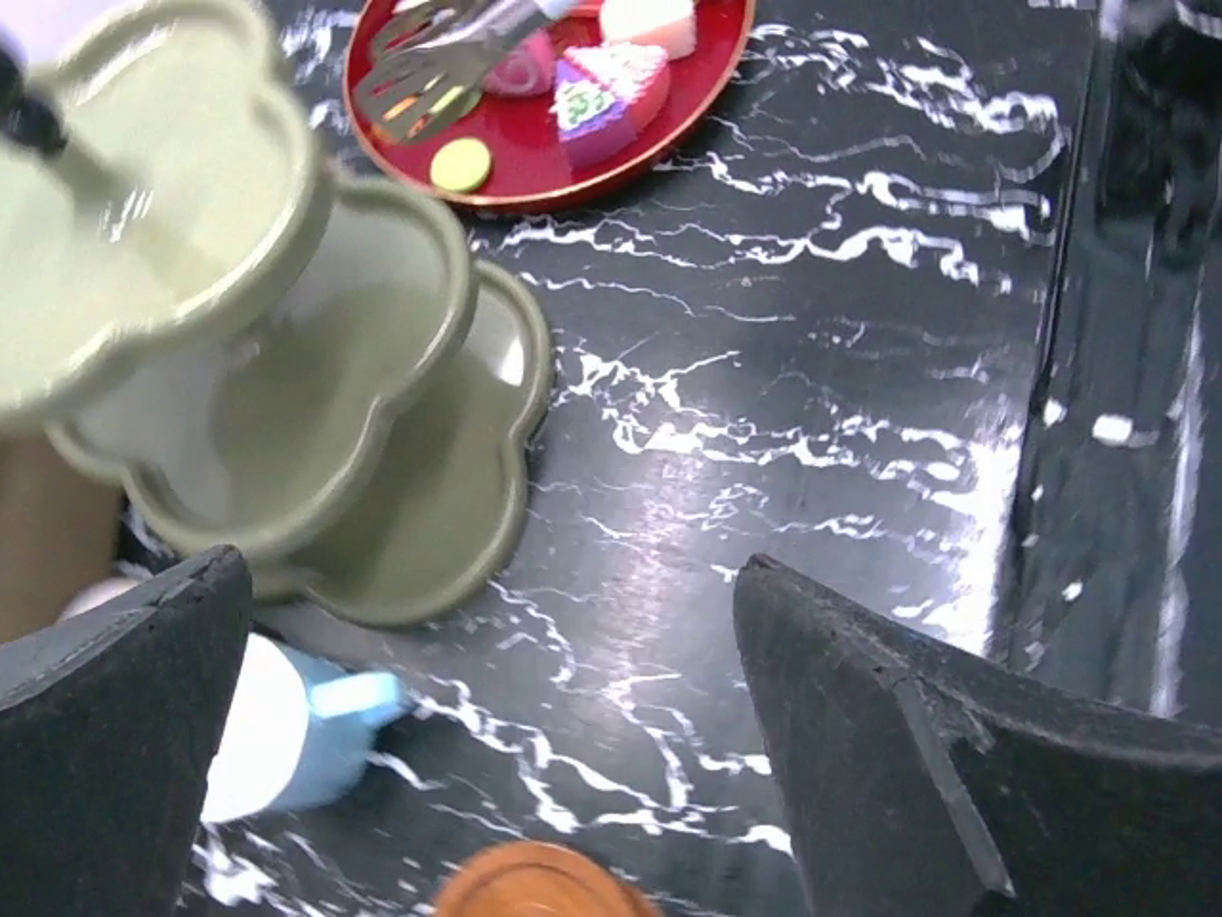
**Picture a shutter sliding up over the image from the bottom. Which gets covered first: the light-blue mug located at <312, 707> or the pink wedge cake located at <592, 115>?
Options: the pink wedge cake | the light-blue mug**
the light-blue mug

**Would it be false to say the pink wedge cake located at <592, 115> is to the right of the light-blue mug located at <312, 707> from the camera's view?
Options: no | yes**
no

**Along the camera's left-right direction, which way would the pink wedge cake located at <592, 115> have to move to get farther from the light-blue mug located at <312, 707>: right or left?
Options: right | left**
right

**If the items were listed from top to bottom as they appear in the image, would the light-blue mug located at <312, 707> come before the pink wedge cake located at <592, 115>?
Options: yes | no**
no

